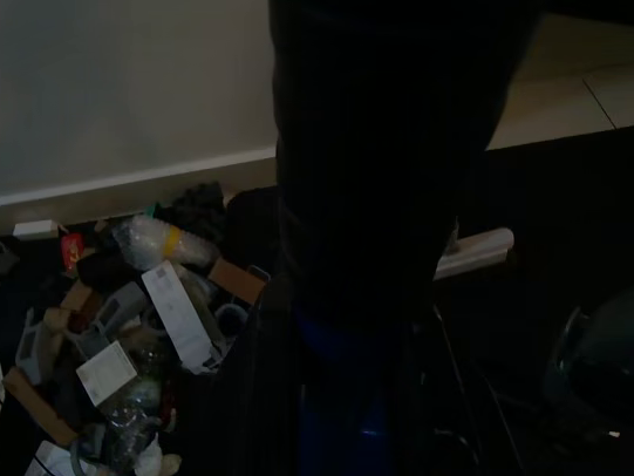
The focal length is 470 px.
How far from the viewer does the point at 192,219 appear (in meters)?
0.744

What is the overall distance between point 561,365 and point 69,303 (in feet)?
2.106

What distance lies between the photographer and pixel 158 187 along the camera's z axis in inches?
29.43

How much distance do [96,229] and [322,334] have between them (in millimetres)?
786

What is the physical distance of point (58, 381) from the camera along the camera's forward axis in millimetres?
626

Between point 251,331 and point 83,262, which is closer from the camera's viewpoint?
point 251,331

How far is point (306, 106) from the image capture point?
2.34 inches

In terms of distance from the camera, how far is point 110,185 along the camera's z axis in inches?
28.58

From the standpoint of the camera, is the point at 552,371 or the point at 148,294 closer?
the point at 552,371

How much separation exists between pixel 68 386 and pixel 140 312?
5.22 inches

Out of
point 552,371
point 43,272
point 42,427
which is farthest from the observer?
point 43,272

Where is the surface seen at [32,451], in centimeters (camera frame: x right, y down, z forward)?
(-38.2, 28.7, 61.7)

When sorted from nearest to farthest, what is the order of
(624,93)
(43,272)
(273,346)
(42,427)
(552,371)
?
(273,346)
(552,371)
(42,427)
(43,272)
(624,93)

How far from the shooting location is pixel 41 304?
0.704m

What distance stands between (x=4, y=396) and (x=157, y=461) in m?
0.229

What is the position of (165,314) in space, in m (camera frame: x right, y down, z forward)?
(-0.214, 0.109, 0.659)

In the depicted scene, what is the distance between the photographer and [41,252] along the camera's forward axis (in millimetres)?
754

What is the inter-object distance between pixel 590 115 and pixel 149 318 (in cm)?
86.8

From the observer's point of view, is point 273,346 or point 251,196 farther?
point 251,196

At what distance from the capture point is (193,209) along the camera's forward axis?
74.7 cm

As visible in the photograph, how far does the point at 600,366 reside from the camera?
35.0 centimetres

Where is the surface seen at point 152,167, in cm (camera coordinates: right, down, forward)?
(-25.8, -11.2, 72.5)

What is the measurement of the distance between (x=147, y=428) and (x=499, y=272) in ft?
1.852
